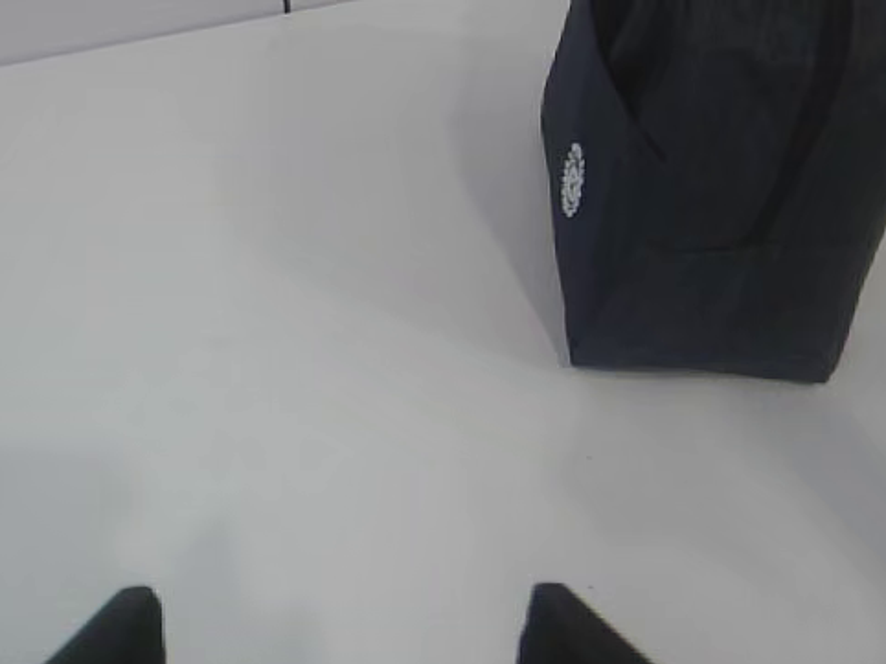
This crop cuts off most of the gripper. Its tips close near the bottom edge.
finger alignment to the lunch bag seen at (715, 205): Right: 0.15 m; up: 0.02 m.
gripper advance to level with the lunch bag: 0.27 m.
